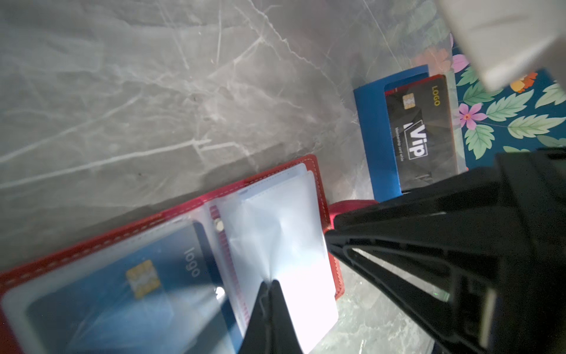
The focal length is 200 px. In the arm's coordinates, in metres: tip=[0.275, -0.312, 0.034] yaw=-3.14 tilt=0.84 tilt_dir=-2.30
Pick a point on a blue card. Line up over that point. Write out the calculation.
Blue card: pixel (146, 305)
Where the gripper would land: (254, 276)
Gap right in the image ≈ -0.052 m
Gap up in the image ≈ 0.002 m
Image right, in the arm's axes = (cos(yaw), sin(yaw)) = (cos(-3.14), sin(-3.14)) = (-1.000, -0.002)
Image up, in the arm's axes = (-sin(yaw), cos(yaw)) = (0.002, -1.000)
Move = gap right × image right + gap up × image up = -0.052 × (-1.000, -0.002) + 0.002 × (0.002, -1.000) = (0.052, -0.002) m
Target = tip + move = (0.275, -0.312) + (0.052, -0.002) = (0.327, -0.314) m
Length of the move = √(0.052² + (-0.002)²) = 0.052 m
Lined up before the move (within 0.02 m)? 0.052 ≥ 0.02, so no
